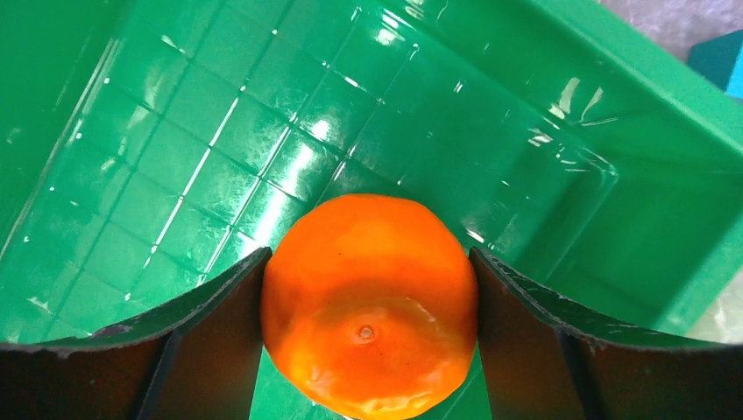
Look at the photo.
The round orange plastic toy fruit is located 0.045 m from the end effector's fingertips.
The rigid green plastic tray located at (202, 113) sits 0.098 m from the gripper's fingertips.
